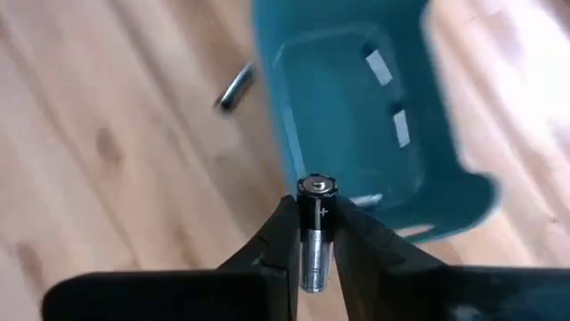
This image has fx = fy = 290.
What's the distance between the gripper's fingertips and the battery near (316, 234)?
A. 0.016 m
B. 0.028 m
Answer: A. 0.016 m
